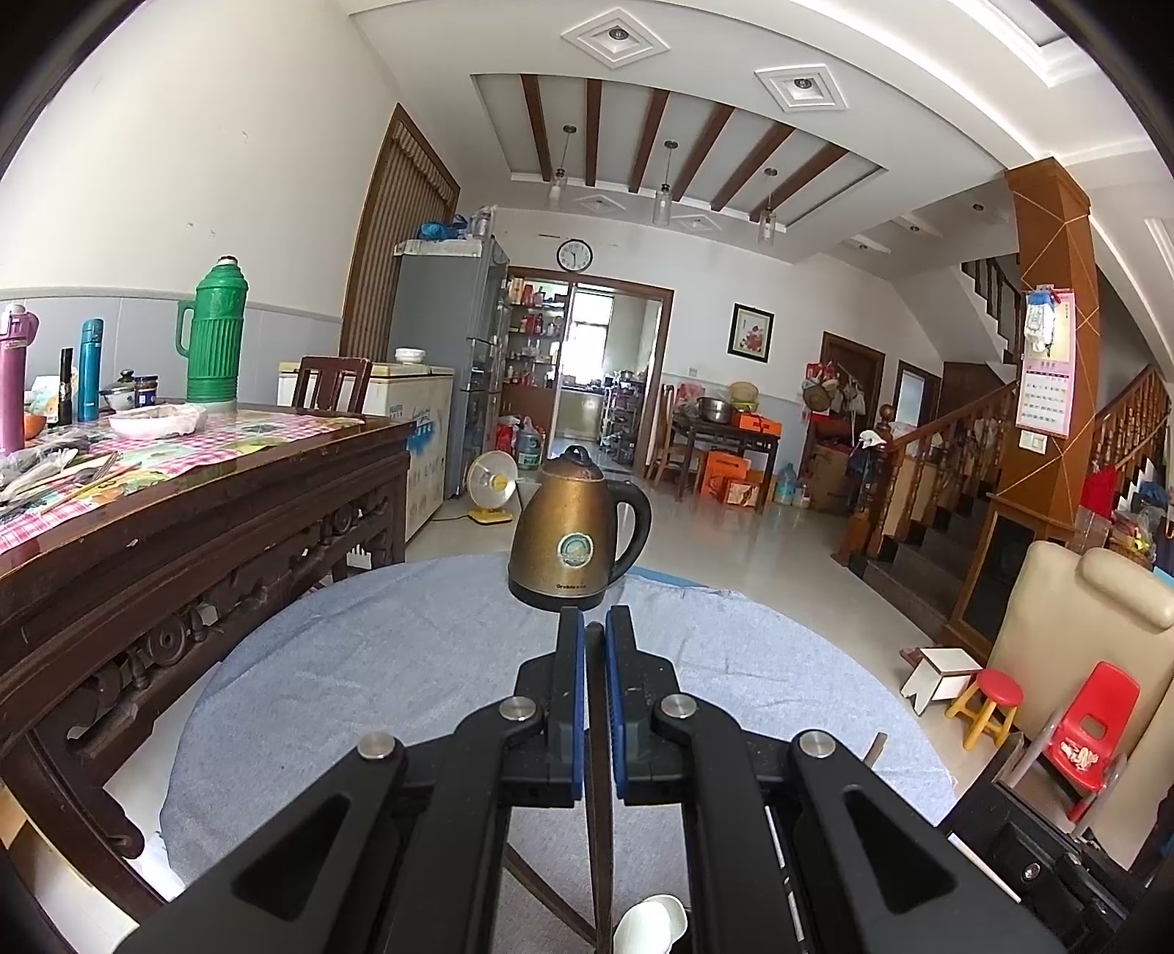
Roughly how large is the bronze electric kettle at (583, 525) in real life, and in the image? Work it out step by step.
True size ≈ 21.0 cm
Opposite edges: (547, 610), (604, 479)
Size in pixels = √((604 - 547)² + (610 - 479)²) = 143 px
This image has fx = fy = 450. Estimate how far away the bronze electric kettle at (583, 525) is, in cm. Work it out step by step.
Distance from the camera = focal length × true size / size in pixels = 450 × 21.0 / 143 = 66.1 cm
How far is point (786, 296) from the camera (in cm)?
436.4
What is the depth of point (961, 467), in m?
2.68
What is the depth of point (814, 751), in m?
0.06
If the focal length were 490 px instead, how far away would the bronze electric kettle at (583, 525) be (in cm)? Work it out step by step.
Distance from the camera = focal length × true size / size in pixels = 490 × 21.0 / 143 = 72.0 cm
